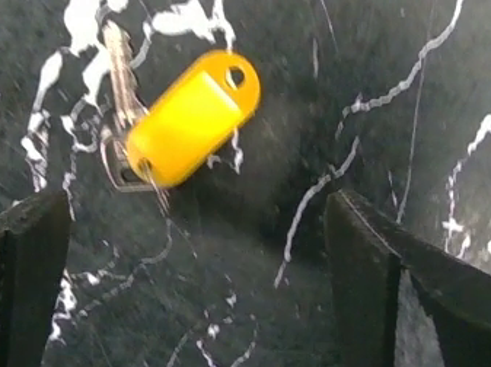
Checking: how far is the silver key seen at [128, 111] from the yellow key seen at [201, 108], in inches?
Around 1.0 in

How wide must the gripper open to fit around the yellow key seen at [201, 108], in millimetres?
Around 23 mm

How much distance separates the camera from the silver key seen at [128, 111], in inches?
Around 7.7 in

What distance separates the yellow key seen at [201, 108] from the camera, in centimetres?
Around 18.4 cm

